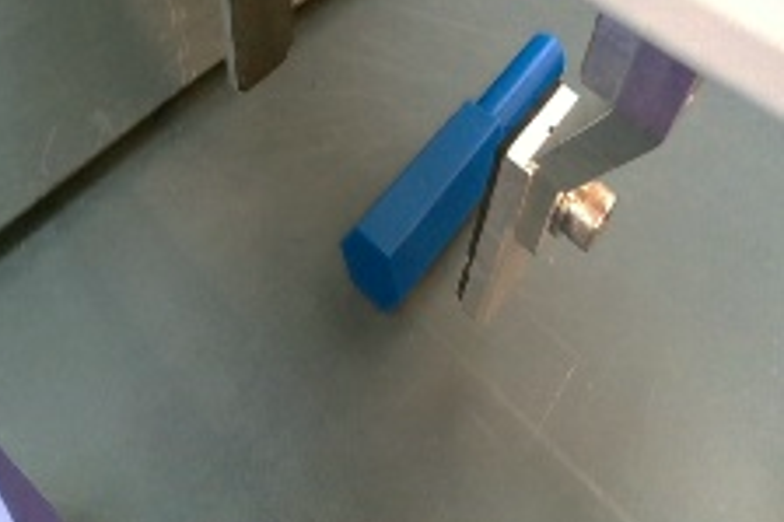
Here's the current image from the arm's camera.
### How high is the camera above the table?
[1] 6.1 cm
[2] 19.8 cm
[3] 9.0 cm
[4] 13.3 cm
[4] 13.3 cm

